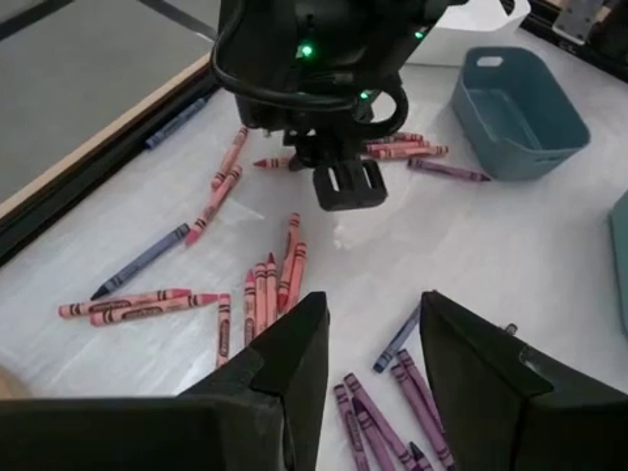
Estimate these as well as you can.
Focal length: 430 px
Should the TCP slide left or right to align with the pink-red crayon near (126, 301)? Left
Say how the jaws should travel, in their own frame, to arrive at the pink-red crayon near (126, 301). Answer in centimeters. Left by 16.8 cm, then down by 9.7 cm, then forward by 18.6 cm
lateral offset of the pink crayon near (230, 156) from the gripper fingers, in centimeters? Left by 11.0 cm
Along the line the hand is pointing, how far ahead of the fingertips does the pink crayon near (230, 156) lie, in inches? 12.1 in
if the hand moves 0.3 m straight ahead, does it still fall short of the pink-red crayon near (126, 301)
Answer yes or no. No
